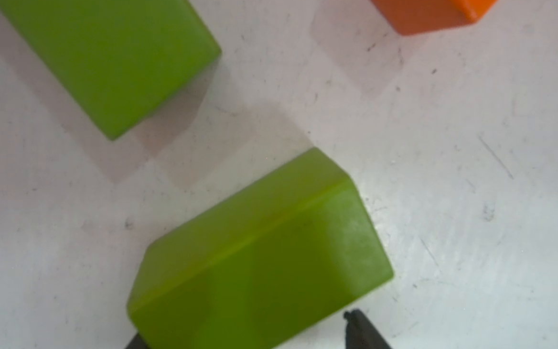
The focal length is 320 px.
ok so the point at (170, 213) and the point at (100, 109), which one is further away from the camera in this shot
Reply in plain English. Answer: The more distant is the point at (170, 213).
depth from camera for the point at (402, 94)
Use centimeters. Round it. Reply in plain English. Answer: Somewhere near 10 centimeters.
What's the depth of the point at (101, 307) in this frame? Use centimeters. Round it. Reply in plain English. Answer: Maybe 10 centimeters.
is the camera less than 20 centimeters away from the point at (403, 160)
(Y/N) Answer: Y
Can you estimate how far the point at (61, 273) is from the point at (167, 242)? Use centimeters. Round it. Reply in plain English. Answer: Approximately 4 centimeters.
